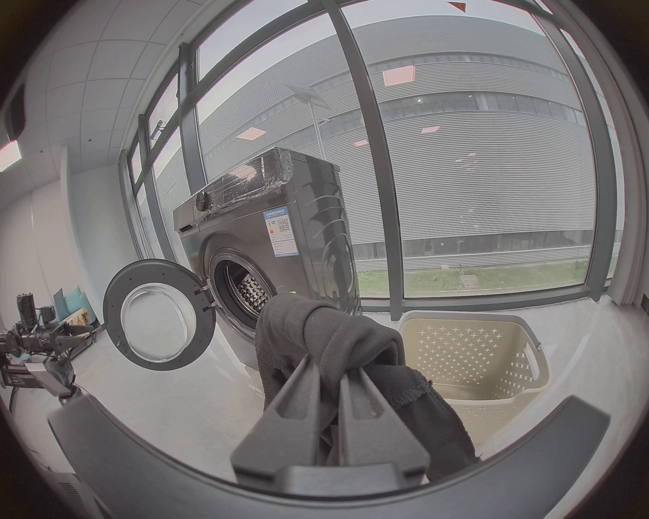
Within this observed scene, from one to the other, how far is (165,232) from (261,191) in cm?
277.0

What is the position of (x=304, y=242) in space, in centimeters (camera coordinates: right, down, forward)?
(-4.6, -3.6, 38.6)

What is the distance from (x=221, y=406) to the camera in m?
0.571

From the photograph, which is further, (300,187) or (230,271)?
(230,271)

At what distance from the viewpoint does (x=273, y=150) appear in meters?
0.314

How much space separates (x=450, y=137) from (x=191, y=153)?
1.876 m

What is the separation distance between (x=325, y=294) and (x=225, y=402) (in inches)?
28.71

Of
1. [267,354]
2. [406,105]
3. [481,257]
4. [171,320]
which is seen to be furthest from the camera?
[481,257]

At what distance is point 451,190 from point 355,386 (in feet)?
3.064

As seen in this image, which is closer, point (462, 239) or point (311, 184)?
point (311, 184)

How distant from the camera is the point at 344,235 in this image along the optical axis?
24.89 inches

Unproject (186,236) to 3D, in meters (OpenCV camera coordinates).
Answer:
(-0.534, -0.086, 0.567)

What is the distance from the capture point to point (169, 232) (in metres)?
1.988

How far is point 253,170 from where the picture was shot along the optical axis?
0.344 meters

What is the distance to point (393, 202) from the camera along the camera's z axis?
0.725 m

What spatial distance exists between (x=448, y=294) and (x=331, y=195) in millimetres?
919

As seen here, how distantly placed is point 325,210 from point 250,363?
0.800 metres

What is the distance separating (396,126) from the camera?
0.666m

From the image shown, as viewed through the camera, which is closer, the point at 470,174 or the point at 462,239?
the point at 470,174

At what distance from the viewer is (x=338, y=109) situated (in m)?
0.780

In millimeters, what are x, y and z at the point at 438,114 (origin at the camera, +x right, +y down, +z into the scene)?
(524, -667, 573)

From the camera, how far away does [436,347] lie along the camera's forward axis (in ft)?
1.532

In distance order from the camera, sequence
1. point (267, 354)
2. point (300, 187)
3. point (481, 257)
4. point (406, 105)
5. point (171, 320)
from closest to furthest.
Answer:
point (267, 354), point (300, 187), point (171, 320), point (406, 105), point (481, 257)
